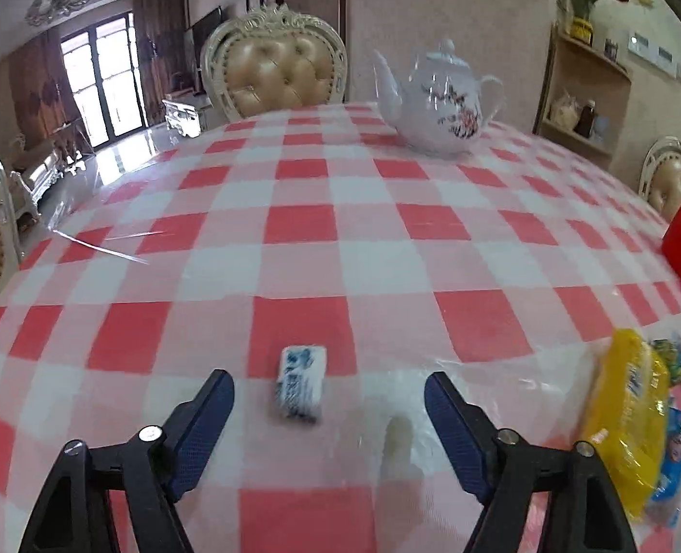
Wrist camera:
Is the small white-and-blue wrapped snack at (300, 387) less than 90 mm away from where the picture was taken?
Nope
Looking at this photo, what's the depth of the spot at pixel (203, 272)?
Looks like 190 mm.
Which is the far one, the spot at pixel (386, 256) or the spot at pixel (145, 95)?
The more distant is the spot at pixel (145, 95).
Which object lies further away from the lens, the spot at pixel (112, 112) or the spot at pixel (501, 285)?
The spot at pixel (112, 112) is farther.
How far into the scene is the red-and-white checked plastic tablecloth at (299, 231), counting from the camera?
That's 224 mm.
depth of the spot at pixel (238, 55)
The spot at pixel (238, 55) sits about 704 mm away.
